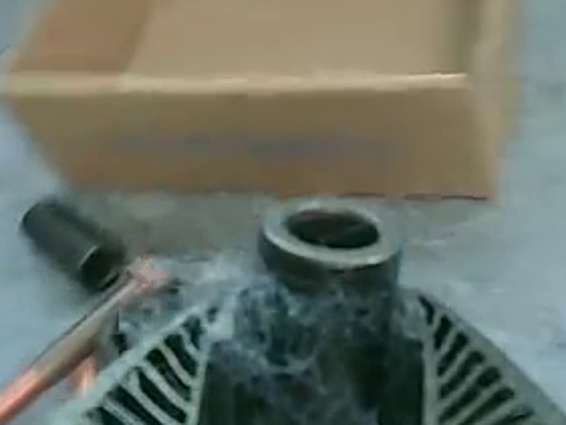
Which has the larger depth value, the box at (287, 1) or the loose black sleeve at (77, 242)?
The box is further.
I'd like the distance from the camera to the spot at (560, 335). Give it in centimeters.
It's about 23.8 cm away.
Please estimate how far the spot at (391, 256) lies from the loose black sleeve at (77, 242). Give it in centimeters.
Roughly 20.0 cm.
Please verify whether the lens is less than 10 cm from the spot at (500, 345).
Nope
